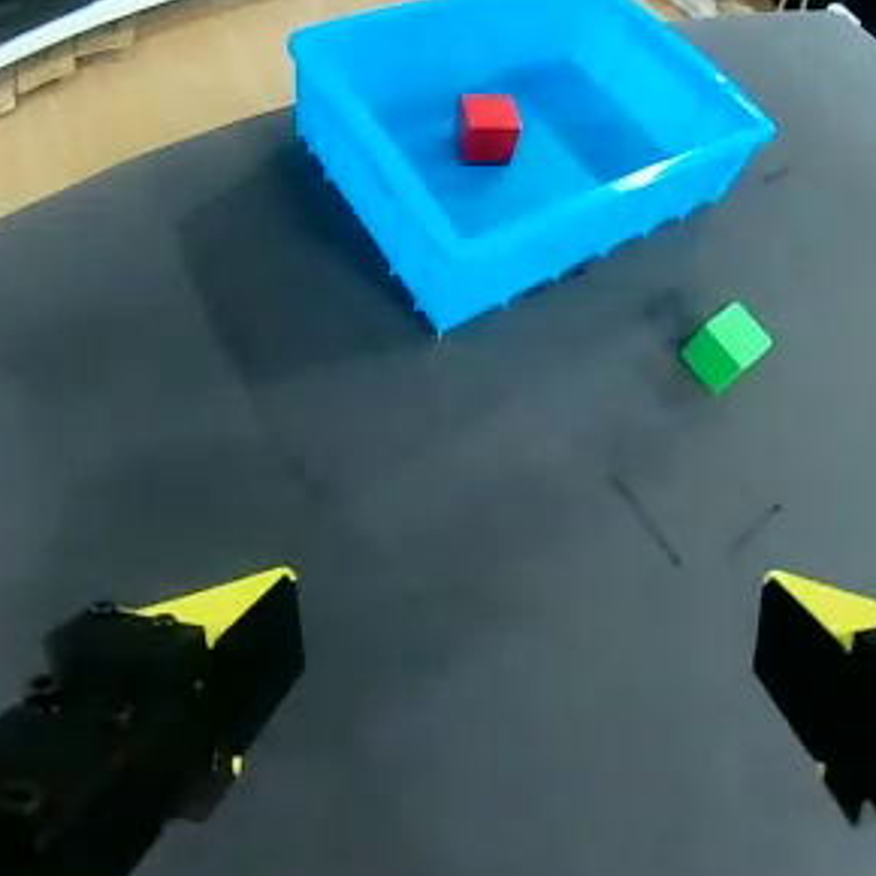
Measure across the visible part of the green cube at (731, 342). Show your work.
Physical size ≈ 4.2 cm
Edges: (695, 373), (757, 320)
Size in the image = √((757 − 695)² + (373 − 320)²) = 82 px
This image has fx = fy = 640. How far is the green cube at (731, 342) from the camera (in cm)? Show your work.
Distance = focal length × physical size / size in the image = 640 × 4.2 / 82 = 32.8 cm
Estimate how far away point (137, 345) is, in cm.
25.6
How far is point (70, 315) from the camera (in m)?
0.253
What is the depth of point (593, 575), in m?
0.258
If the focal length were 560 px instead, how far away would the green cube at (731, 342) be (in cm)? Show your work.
Distance = focal length × physical size / size in the image = 560 × 4.2 / 82 = 28.7 cm
